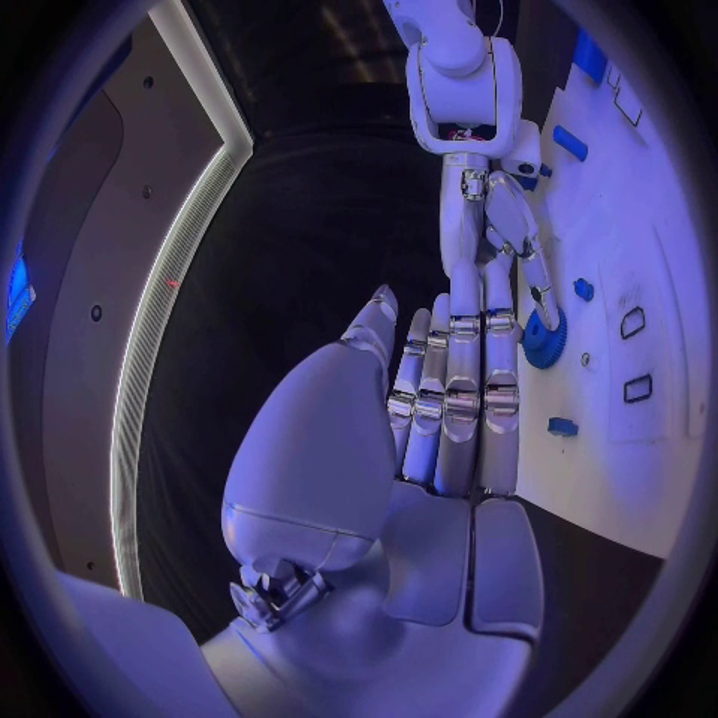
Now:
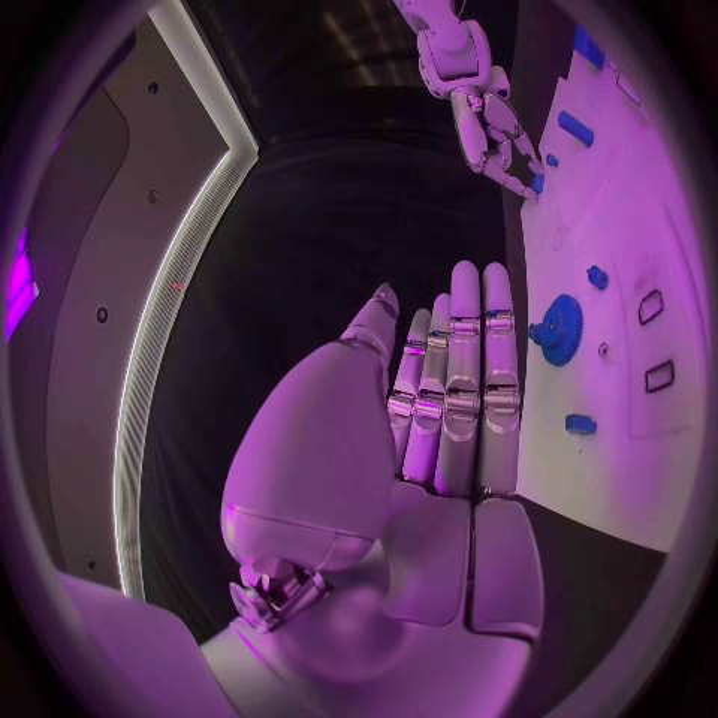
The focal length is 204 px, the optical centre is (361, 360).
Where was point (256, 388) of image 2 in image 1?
[252, 384]
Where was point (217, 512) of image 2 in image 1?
[217, 511]
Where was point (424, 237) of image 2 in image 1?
[418, 235]
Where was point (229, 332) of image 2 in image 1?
[224, 329]
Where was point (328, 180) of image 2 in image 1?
[323, 176]
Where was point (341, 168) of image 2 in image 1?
[337, 164]
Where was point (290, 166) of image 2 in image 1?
[286, 162]
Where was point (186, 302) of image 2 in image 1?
[180, 298]
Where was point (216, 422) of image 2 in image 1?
[212, 419]
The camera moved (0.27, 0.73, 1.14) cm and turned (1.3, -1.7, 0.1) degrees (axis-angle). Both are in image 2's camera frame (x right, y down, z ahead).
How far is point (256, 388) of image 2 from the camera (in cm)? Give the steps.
In image 1: (252, 384)
Lens distortion: too large to triangulate
Depth ≈ 71.1 cm
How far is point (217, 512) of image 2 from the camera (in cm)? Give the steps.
In image 1: (217, 511)
Lens distortion: too large to triangulate
Depth ≈ 63.4 cm
